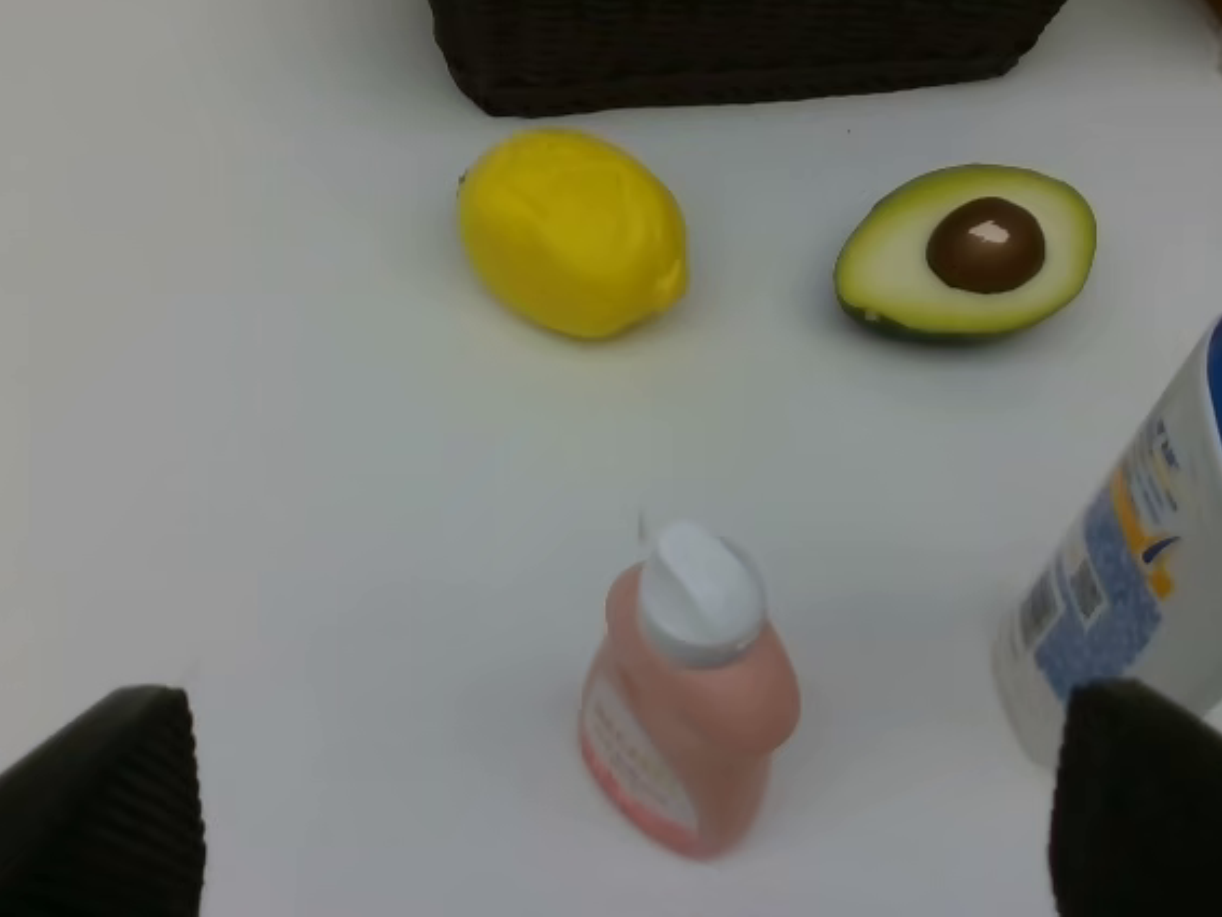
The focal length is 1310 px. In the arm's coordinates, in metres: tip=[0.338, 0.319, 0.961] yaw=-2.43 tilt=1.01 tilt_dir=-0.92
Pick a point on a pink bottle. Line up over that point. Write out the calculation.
Pink bottle: at (691, 695)
Spot straight below the gripper: below the picture
Gap right in the picture ~ 0.035 m
Gap up in the picture ~ 0.066 m
Picture right, in the arm's axes = (cos(yaw), sin(yaw)) = (cos(-2.43), sin(-2.43)) = (-0.757, -0.653)
Picture up, in the arm's axes = (-sin(yaw), cos(yaw)) = (0.653, -0.757)
Move = gap right * picture right + gap up * picture up = 0.035 * (-0.757, -0.653) + 0.066 * (0.653, -0.757) = (0.017, -0.073) m
New position = tip + move = (0.338, 0.319) + (0.017, -0.073) = (0.355, 0.246) m
Distance to move = sqrt(0.017**2 + (-0.073)**2) = 0.075 m
Already lined up (within 0.02 m)? 0.075 >= 0.02, so no
